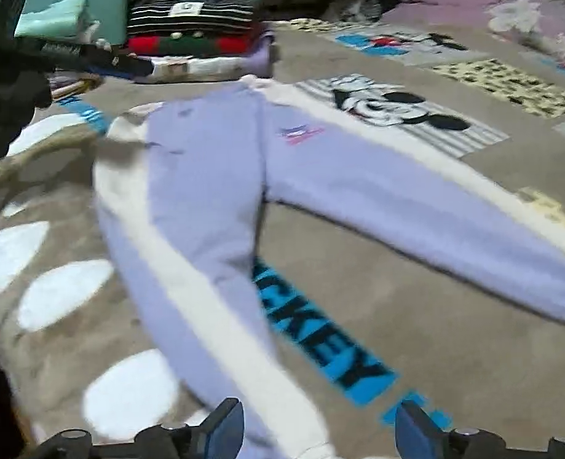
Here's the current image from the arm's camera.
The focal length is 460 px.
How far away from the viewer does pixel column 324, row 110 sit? 57.5 centimeters
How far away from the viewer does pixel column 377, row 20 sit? 170.2 centimeters
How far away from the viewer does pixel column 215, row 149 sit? 45.9 centimeters
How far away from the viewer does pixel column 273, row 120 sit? 53.9 centimeters
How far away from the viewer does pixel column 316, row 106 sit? 58.5 centimeters
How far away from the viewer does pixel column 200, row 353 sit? 25.2 centimeters
